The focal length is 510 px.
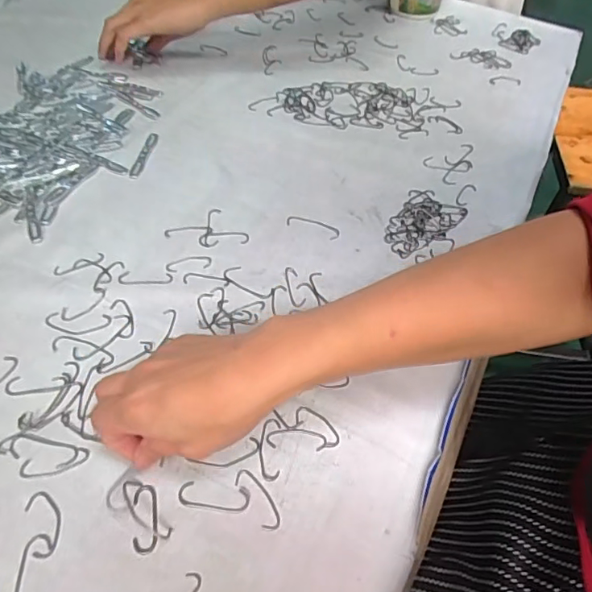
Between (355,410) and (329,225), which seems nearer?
(355,410)

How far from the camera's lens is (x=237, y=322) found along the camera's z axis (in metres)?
0.404

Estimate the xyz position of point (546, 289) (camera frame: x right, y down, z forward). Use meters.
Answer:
(0.137, -0.004, 0.271)

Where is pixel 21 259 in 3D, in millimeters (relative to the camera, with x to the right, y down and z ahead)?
(-229, -31, 438)

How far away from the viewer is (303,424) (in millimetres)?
354

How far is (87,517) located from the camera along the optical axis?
31.7 cm

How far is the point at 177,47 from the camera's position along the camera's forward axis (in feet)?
2.109

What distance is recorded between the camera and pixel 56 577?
29.7cm

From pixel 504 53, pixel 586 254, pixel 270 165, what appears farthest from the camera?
pixel 504 53

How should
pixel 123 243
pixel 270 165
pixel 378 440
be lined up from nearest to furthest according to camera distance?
pixel 378 440, pixel 123 243, pixel 270 165

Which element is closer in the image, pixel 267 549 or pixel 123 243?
pixel 267 549

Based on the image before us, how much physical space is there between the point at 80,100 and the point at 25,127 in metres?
0.067

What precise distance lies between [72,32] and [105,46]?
0.427ft

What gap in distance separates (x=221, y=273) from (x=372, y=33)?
48.3 cm

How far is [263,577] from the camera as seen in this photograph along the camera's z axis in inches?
11.67

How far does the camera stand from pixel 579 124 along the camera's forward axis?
2.894 feet

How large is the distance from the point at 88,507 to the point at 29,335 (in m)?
0.142

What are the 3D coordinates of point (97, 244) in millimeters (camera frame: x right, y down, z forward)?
(-170, -45, 448)

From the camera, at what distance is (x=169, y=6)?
1.826ft

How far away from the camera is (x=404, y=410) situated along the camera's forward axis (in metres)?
0.356

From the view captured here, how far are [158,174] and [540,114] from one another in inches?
17.87

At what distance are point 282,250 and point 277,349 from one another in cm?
18.9

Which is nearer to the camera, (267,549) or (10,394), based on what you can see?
(267,549)
